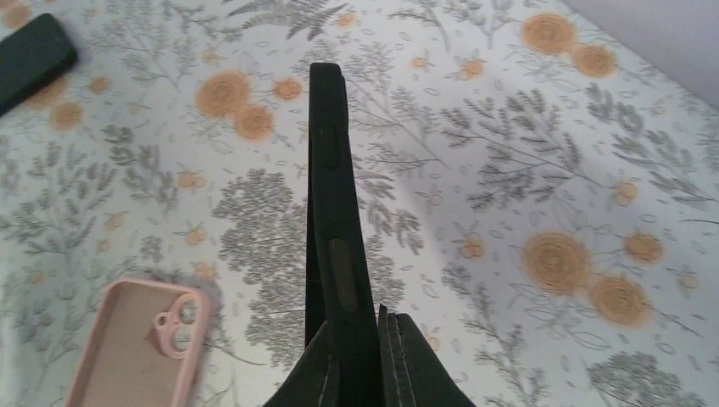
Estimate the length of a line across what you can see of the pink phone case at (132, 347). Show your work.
Physical span ≈ 7.6 cm
Edge pixels: (89, 337), (196, 362)
Span in pixels = √((196 - 89)² + (362 - 337)²) = 110 px
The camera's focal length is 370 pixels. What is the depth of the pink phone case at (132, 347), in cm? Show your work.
Depth = focal length × physical span / span in pixels = 370 × 7.6 / 110 = 25.6 cm
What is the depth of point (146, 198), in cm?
27.9
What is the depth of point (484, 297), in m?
0.23
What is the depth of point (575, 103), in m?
0.26
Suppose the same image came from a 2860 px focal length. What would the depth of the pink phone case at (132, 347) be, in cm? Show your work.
Depth = focal length × physical span / span in pixels = 2860 × 7.6 / 110 = 197.6 cm
